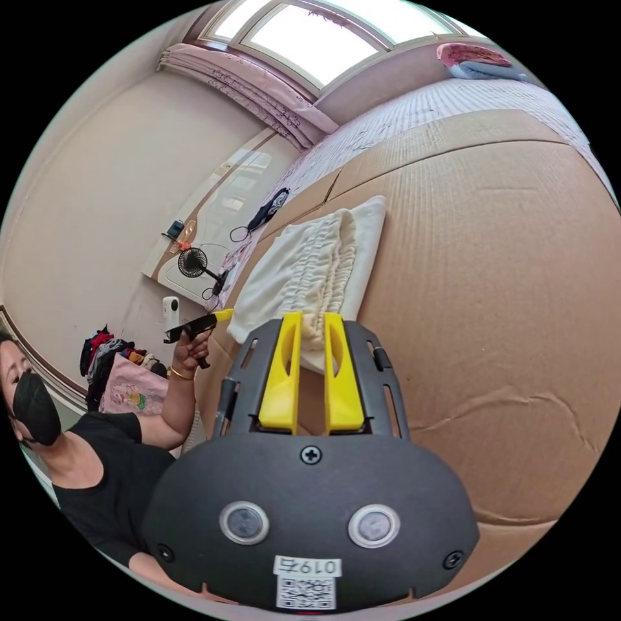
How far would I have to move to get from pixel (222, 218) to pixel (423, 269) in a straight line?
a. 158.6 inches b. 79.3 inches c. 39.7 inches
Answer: b
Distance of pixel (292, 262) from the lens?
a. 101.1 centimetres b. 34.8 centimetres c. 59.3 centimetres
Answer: b
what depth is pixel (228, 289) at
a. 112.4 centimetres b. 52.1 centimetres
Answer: a
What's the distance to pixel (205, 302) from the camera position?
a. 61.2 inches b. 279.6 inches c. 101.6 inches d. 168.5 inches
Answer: a
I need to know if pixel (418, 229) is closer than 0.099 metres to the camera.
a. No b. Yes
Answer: a
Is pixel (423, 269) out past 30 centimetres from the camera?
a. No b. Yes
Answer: a
